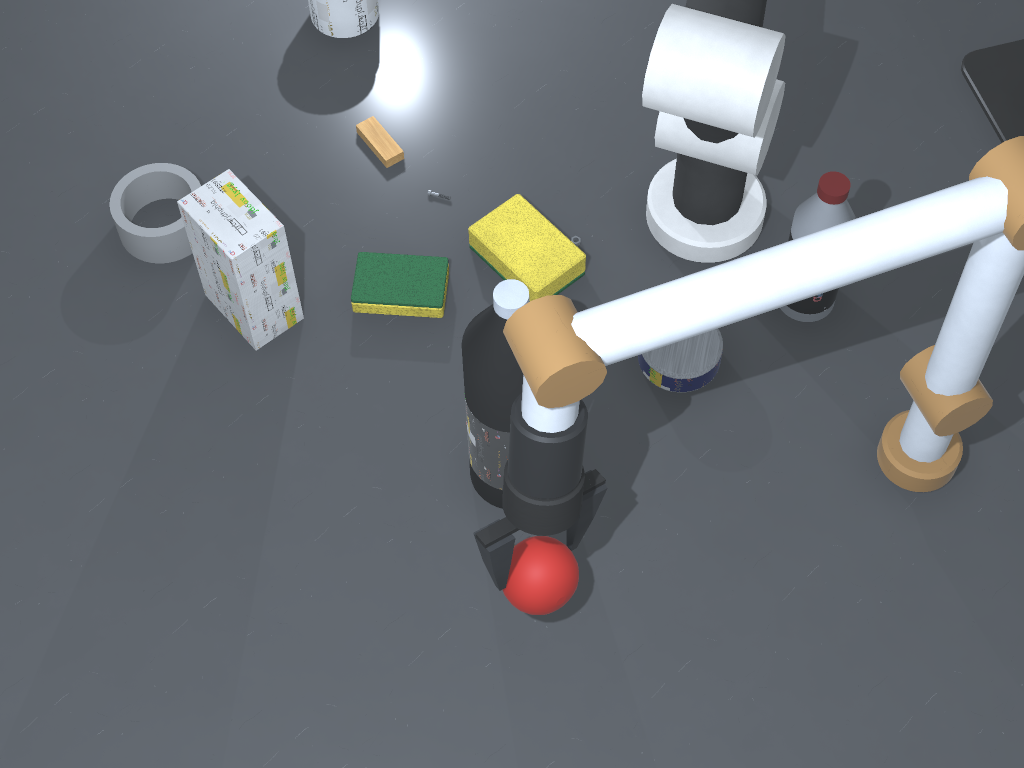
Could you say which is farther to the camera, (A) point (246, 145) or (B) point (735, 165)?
(A) point (246, 145)

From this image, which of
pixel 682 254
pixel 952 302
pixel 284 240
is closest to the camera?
pixel 952 302

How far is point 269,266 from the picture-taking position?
1.601 meters

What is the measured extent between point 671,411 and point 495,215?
287 mm

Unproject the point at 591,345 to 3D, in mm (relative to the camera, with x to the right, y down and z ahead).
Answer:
(60, -29, 1233)

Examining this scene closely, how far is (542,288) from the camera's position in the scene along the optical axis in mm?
1687

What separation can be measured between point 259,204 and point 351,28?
39.7 centimetres

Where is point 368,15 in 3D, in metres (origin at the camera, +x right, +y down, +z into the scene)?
(-0.167, -0.429, 1.894)

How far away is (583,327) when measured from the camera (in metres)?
1.236

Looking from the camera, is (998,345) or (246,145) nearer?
(998,345)

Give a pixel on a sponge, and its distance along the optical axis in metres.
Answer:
[400, 284], 1.701 metres

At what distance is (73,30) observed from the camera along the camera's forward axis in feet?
6.311

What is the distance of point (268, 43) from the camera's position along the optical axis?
1.910 metres

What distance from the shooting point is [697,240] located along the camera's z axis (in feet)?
5.625

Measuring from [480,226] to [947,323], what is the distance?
0.534m

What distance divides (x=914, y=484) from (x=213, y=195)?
2.423ft

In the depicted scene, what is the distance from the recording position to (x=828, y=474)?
1610 millimetres

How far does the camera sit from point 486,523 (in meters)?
1.585
